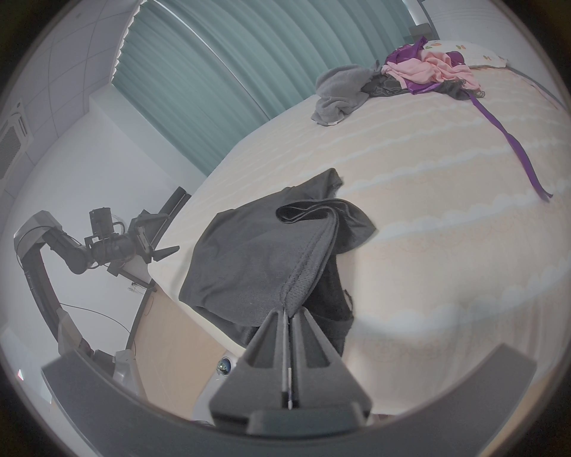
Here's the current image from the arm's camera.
**Report the point-to-point distance between pixel (199, 203) and pixel (361, 251).
a) 144.3 cm
b) 282.2 cm
c) 551.7 cm
d) 73.8 cm**
d)

**Tell me how far into the scene pixel (199, 203) sits, measured from the camera.
a) 23.2 cm
b) 39.6 cm
c) 67.5 cm**
c)

**Taking depth into account, what's the distance between pixel (384, 112) and pixel (412, 317)?
a) 5.5 cm
b) 36.9 cm
c) 19.5 cm
d) 10.3 cm**
b)

**Determine the additional camera distance of pixel (384, 112) over pixel (361, 251).
a) 26.6 cm
b) 11.5 cm
c) 17.5 cm**
b)

**What's the camera depth reading for pixel (208, 316)?
a) 17.7 cm
b) 11.2 cm**
a)

